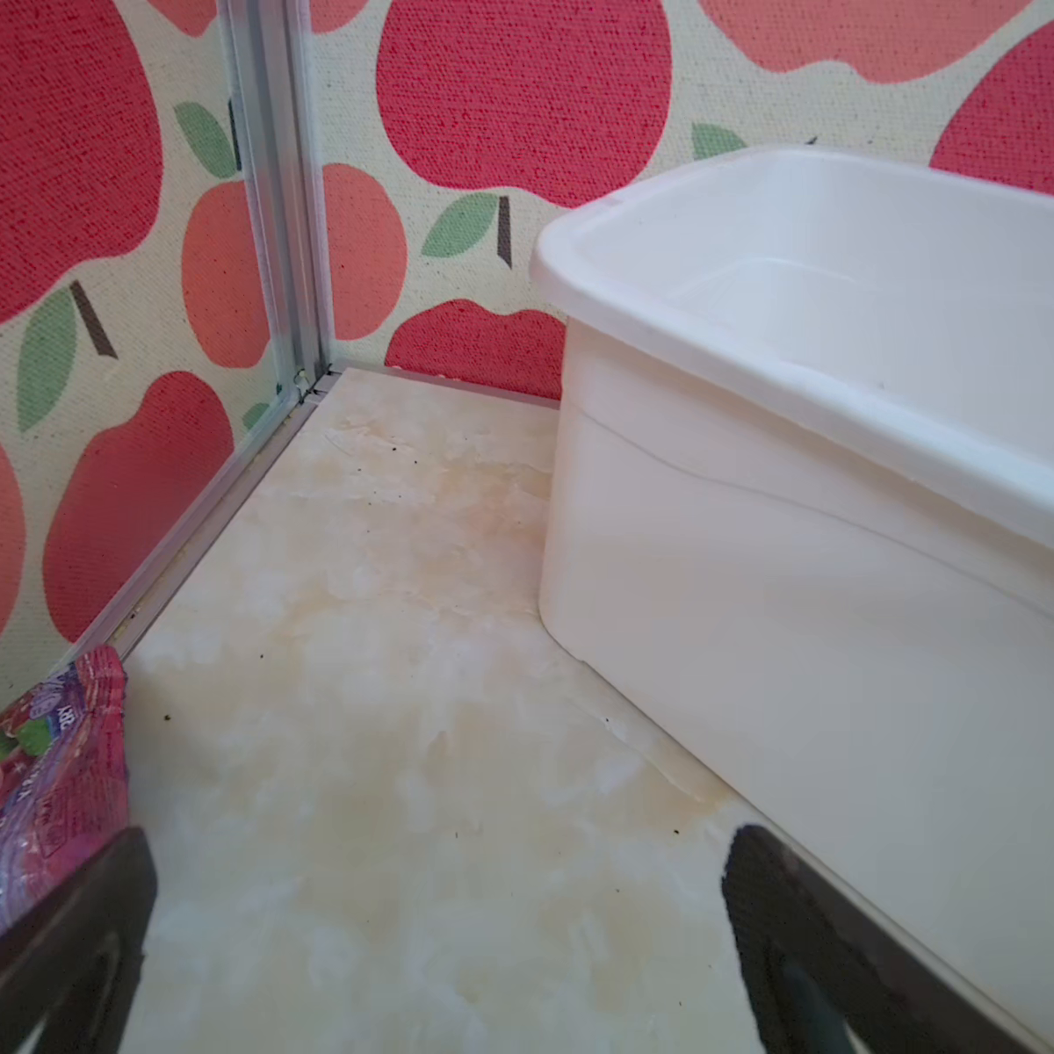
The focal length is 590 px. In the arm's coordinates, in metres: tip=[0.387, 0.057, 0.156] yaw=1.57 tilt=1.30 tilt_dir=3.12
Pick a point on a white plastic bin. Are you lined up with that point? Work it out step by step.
White plastic bin: pixel (920, 558)
Where the gripper would land if it went straight down: (423, 1033)
Offset right in the image ≈ 0.123 m
Offset up in the image ≈ 0.068 m
Image right, in the arm's axes = (cos(yaw), sin(yaw)) = (cos(1.57), sin(1.57)) = (0.001, 1.000)
Image up, in the arm's axes = (-sin(yaw), cos(yaw)) = (-1.000, 0.001)
Move = offset right × image right + offset up × image up = 0.123 × (0.001, 1.000) + 0.068 × (-1.000, 0.001) = (-0.068, 0.123) m
Goal = tip + move = (0.387, 0.057) + (-0.068, 0.123) = (0.319, 0.180) m
Distance to move = √((-0.068)² + 0.123²) = 0.141 m
Lined up (within 0.02 m)? 0.141 ≥ 0.02, so no
